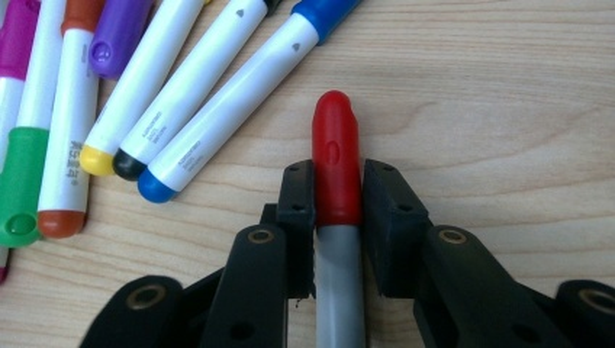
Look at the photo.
If a banner gradually covered the image from the bottom up, which of the red cap at x=334, y=123 or the red-capped marker at x=340, y=325 would be hidden first?
Answer:
the red-capped marker
If a lamp at the camera lit two equally pale objects, which would get more light, the red-capped marker at x=340, y=325 or the blue marker at x=319, y=15?
Answer:
the red-capped marker
